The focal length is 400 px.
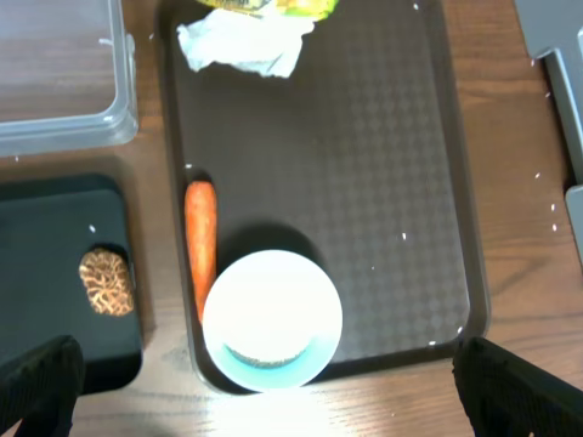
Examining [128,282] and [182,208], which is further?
[182,208]

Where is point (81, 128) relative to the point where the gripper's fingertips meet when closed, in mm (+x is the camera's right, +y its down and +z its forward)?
(-158, -105, 204)

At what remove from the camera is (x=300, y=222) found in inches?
15.57

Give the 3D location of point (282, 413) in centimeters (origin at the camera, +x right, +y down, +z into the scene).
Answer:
(-0.9, 18.8, 37.9)

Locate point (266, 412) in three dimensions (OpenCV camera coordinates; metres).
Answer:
(-0.024, 0.186, 0.376)

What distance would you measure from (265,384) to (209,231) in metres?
0.145

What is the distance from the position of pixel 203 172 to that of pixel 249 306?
5.36 inches

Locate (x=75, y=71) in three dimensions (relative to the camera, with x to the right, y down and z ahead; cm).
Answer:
(-20.9, -14.3, 37.0)

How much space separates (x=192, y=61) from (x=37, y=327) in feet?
0.951

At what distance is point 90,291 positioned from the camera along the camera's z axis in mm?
339

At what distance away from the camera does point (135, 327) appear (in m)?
0.359

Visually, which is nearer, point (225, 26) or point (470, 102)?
point (225, 26)

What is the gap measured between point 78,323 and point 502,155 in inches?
18.40

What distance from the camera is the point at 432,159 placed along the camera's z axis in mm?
424

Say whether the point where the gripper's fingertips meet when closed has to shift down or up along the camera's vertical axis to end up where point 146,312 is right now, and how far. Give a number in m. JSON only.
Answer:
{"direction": "down", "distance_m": 0.055}

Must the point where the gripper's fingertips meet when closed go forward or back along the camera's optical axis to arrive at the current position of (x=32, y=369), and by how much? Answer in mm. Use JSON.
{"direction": "back", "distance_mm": 22}

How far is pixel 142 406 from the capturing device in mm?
358

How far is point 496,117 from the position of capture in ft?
1.460

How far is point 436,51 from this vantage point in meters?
0.435

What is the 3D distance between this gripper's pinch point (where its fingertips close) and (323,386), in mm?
323

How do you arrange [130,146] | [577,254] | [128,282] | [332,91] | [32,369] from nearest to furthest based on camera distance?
[32,369] → [128,282] → [130,146] → [332,91] → [577,254]

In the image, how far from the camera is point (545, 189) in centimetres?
44.9

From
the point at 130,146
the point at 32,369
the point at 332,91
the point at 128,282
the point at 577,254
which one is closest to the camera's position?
the point at 32,369

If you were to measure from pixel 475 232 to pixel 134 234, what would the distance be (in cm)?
34.9

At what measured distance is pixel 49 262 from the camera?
35.2 centimetres

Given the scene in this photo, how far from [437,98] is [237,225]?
0.254 m

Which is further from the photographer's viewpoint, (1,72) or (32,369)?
(1,72)
